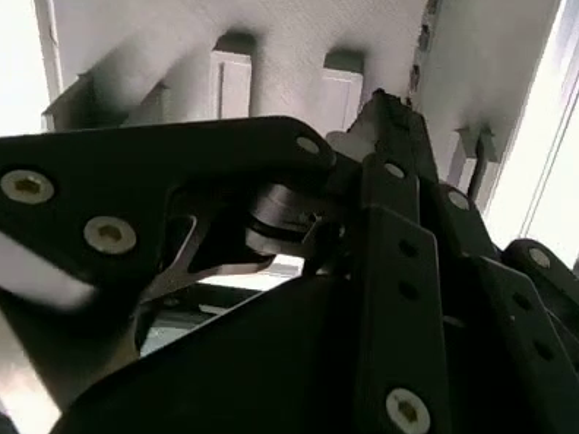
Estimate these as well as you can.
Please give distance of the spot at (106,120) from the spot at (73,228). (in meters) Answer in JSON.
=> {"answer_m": 0.216}
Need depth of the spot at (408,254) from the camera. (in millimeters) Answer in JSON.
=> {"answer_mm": 96}
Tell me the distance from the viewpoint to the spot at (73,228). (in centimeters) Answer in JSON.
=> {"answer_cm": 7.8}
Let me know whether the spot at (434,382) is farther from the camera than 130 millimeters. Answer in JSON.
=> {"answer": false}
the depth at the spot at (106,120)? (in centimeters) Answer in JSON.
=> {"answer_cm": 28.0}
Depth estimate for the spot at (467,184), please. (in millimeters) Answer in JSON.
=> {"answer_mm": 249}
